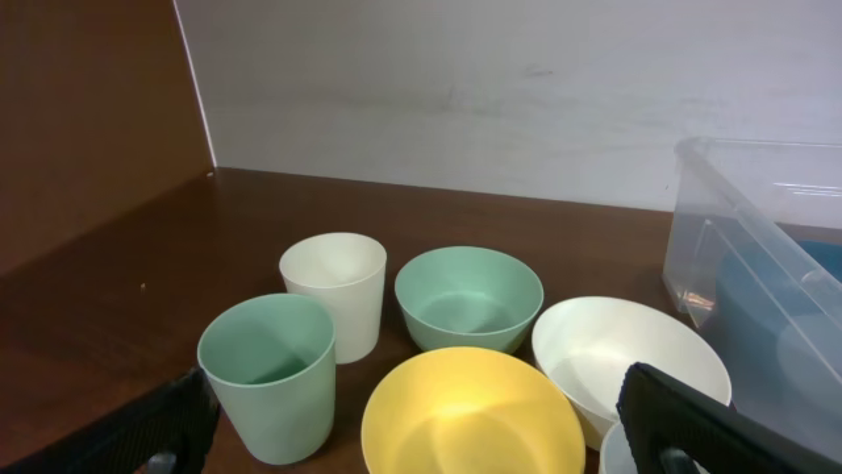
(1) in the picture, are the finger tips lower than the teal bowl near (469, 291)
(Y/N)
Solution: Y.
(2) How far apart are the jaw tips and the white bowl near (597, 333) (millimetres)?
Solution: Distance is 287 mm.
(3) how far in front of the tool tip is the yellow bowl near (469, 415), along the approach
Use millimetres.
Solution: 135 mm along the approach axis.
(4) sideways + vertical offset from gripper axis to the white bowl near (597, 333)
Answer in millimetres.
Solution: The gripper should go 141 mm right and 147 mm down.
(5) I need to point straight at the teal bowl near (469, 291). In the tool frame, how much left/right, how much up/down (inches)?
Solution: To center the teal bowl near (469, 291) on the tool axis, the gripper moves 1.7 in right and 6.0 in down.
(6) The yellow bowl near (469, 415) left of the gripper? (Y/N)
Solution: N
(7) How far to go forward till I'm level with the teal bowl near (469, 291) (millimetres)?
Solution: Approx. 275 mm.
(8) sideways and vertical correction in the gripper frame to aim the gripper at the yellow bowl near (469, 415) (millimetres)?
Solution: It's 32 mm right and 161 mm down.
